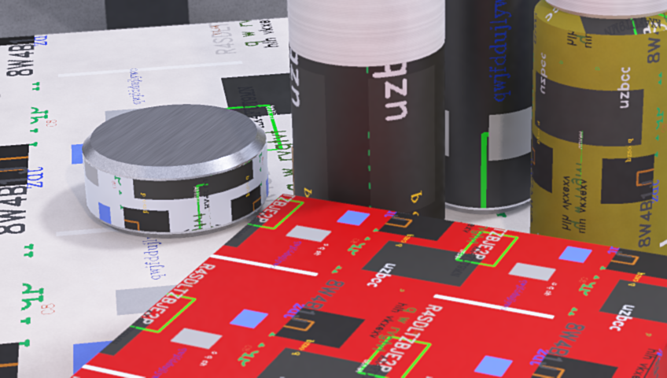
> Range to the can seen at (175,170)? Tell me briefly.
About 770 millimetres.
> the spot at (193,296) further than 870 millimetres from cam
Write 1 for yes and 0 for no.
0
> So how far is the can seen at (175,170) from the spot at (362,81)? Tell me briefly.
They're about 149 millimetres apart.
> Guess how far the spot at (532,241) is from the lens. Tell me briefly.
Looks like 625 millimetres.
